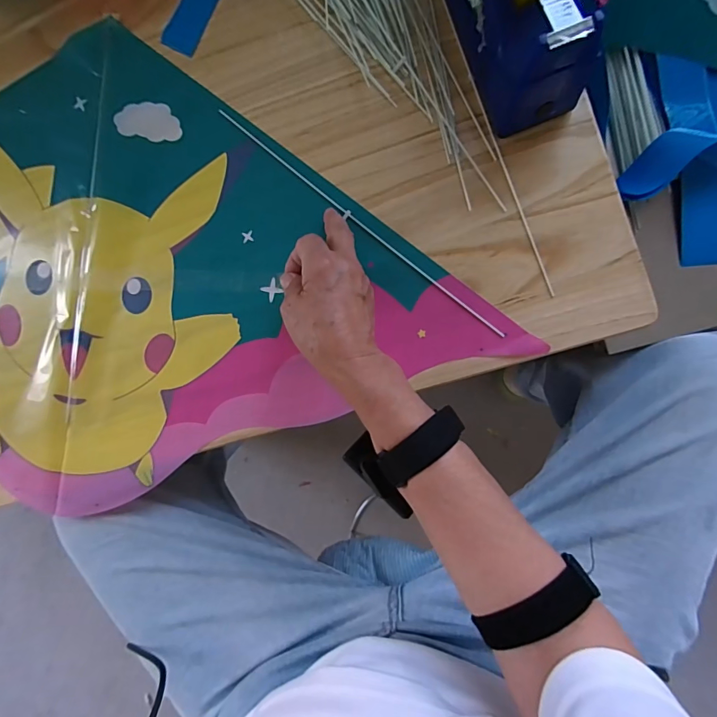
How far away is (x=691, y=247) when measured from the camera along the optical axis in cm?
39.4

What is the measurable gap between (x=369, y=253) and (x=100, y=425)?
0.330 m

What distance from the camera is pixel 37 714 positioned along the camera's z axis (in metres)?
1.022

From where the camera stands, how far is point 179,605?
1.341ft

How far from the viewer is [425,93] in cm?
38.5

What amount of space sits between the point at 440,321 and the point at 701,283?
25.7 centimetres

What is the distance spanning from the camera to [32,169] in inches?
17.55

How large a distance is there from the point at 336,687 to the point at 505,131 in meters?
0.463

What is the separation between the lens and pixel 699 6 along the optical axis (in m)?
0.371

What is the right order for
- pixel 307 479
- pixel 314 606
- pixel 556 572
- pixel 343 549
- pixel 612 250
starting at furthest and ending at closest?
pixel 307 479 > pixel 343 549 > pixel 314 606 > pixel 612 250 > pixel 556 572

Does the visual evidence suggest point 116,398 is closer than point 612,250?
No

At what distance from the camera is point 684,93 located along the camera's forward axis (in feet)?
1.269

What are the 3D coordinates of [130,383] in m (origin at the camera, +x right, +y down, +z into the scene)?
(-0.235, 0.026, 0.427)

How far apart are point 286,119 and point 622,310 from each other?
362 millimetres

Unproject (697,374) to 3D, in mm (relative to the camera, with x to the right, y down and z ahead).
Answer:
(290, 14, 355)

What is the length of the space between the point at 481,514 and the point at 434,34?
0.417 meters

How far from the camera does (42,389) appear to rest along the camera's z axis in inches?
17.36

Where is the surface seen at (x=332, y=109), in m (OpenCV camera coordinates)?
(-0.026, -0.242, 0.403)

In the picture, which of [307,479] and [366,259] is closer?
[366,259]

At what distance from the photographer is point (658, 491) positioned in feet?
1.136

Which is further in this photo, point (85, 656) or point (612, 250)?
point (85, 656)

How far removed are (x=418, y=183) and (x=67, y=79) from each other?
38.7 cm

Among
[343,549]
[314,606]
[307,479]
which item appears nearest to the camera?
[314,606]
